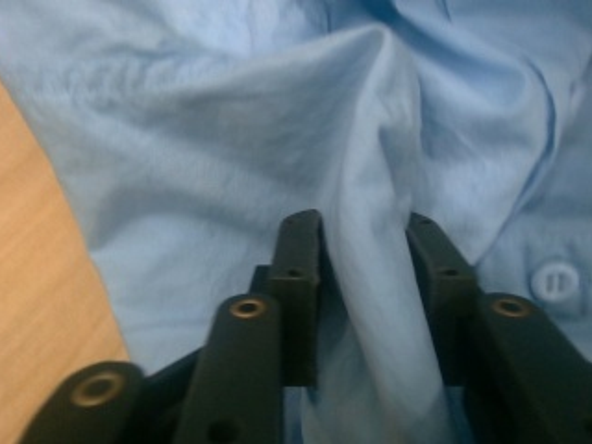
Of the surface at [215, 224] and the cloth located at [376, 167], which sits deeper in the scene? The surface at [215, 224] is further.
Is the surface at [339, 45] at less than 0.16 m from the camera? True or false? True
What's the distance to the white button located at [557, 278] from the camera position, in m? Maybe 0.093 m.
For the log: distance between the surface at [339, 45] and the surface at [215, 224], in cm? Straight line: 6.0 cm.
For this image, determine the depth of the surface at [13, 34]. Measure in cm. Estimated at 12.2 cm.
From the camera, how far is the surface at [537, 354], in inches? 2.2 in from the camera.
